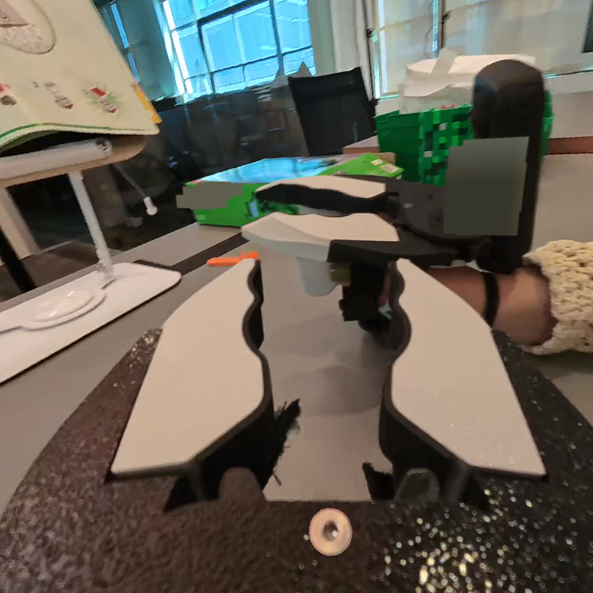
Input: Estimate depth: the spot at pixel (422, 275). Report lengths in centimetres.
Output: Roughly 11.2 cm from the viewpoint.
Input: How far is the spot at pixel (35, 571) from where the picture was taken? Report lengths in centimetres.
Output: 5.3 cm, roughly.
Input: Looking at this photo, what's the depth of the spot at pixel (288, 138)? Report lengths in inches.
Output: 156.9 in from the camera.
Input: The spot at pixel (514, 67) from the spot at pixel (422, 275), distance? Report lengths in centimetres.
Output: Approximately 13.3 cm.
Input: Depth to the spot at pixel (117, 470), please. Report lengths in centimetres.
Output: It's 6.4 cm away.
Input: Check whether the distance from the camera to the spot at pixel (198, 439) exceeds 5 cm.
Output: Yes
